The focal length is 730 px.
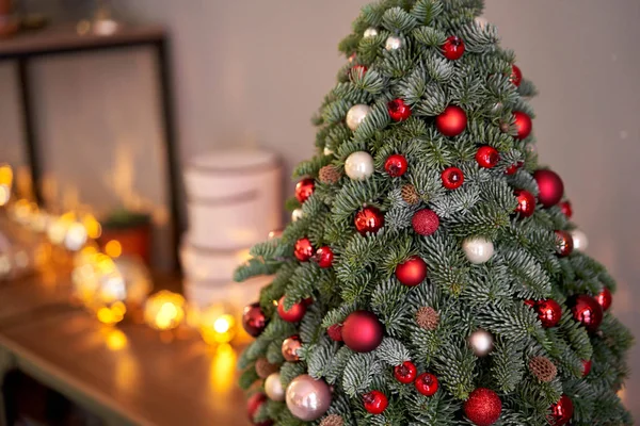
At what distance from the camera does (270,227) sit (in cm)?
157

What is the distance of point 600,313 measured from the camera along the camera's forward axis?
876 mm

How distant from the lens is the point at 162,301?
1.59m

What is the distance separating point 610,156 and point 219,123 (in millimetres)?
967

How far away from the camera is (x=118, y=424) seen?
1293 millimetres

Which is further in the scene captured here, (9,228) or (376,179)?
(9,228)

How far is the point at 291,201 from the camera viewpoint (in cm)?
97

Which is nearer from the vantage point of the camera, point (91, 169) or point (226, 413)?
point (226, 413)

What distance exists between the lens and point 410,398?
83 cm

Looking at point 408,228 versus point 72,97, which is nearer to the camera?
point 408,228

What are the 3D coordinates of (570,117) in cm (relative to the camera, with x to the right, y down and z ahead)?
(41, -15, 118)

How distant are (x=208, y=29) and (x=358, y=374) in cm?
116

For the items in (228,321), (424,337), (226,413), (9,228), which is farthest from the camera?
(9,228)

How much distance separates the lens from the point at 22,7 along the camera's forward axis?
227cm

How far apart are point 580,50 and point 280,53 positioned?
0.68 metres

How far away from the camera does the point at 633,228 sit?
1146 mm

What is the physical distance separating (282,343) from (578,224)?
576mm

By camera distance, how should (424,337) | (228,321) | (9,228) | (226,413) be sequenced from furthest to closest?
1. (9,228)
2. (228,321)
3. (226,413)
4. (424,337)

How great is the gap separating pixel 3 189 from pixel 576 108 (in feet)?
5.72

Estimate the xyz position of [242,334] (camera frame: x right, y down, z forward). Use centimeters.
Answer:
(-16, 26, 153)

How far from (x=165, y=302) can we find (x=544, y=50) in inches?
36.8

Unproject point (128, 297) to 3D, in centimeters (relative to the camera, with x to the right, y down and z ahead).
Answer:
(-43, 19, 164)

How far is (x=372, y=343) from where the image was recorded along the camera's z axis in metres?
0.81
